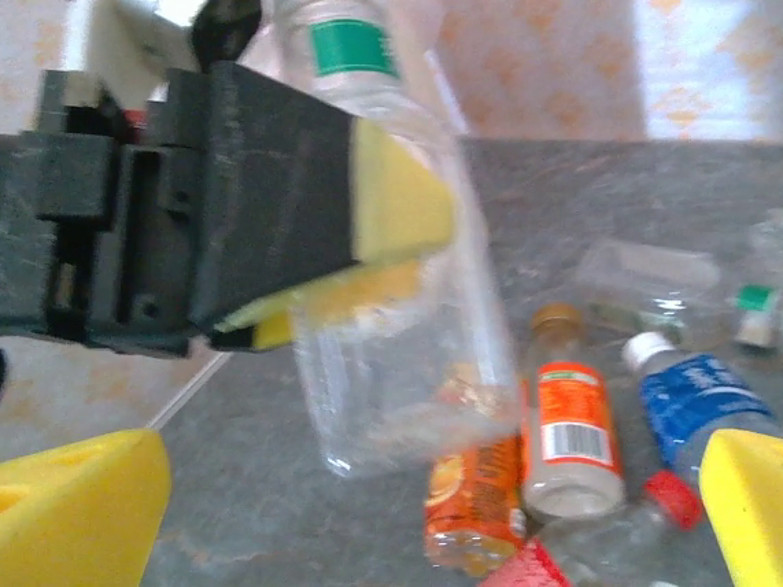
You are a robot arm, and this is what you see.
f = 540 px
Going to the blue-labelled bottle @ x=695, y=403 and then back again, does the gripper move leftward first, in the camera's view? No
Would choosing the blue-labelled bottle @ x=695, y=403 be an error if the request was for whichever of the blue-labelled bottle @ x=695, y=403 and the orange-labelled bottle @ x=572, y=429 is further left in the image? Yes
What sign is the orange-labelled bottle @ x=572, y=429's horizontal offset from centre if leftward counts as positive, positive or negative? Negative
